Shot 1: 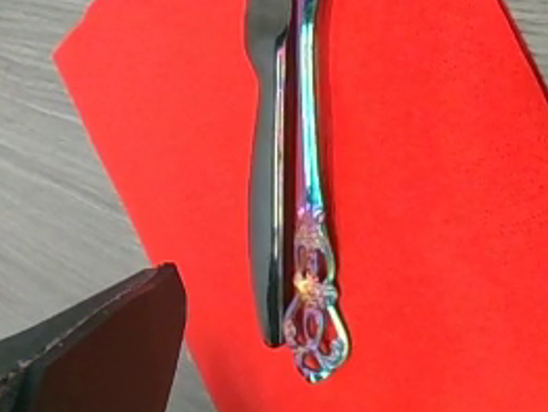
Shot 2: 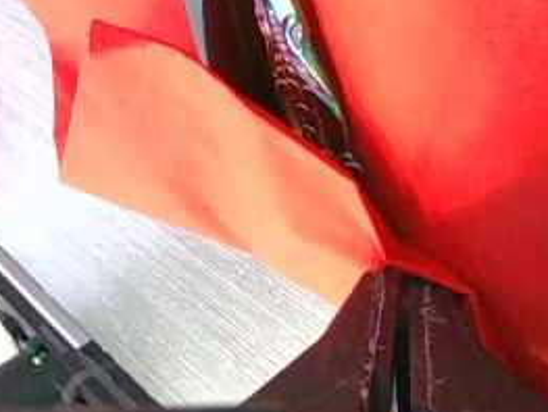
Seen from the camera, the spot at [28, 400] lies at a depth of 52 cm.
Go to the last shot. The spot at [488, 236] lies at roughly 12 cm from the camera.
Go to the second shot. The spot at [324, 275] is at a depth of 16 cm.
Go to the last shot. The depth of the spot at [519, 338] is 13 cm.
